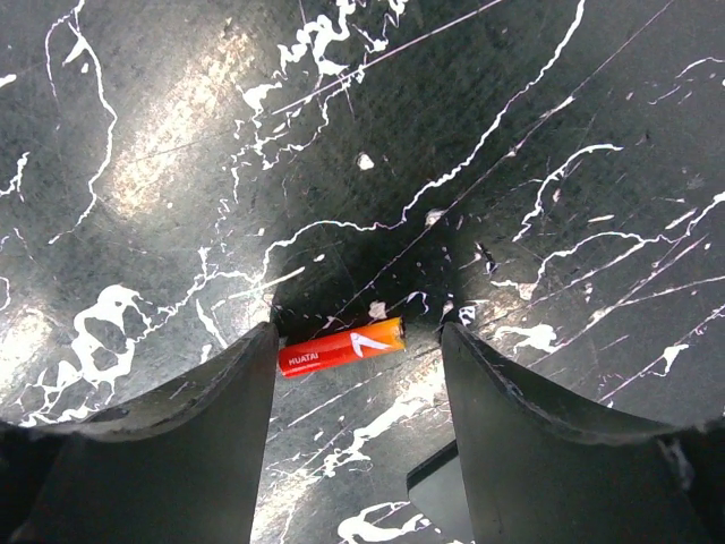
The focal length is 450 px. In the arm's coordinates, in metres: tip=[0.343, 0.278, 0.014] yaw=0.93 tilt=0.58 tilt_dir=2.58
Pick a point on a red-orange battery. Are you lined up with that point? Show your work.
Red-orange battery: at (378, 339)
Where the gripper would land: (361, 334)
Error right in the image ≈ 0.006 m
Error up in the image ≈ 0.000 m
Image right, in the arm's axes = (cos(yaw), sin(yaw)) = (cos(0.93), sin(0.93)) = (0.598, 0.802)
Image up, in the arm's axes = (-sin(yaw), cos(yaw)) = (-0.802, 0.598)
Move = error right * image right + error up * image up = 0.006 * (0.598, 0.802) + 0.000 * (-0.802, 0.598) = (0.004, 0.005) m
New position = tip + move = (0.343, 0.278) + (0.004, 0.005) = (0.347, 0.283) m
Length of the move = sqrt(0.004^2 + 0.005^2) = 0.006 m
Lined up (within 0.02 m)? 0.006 < 0.02, so yes
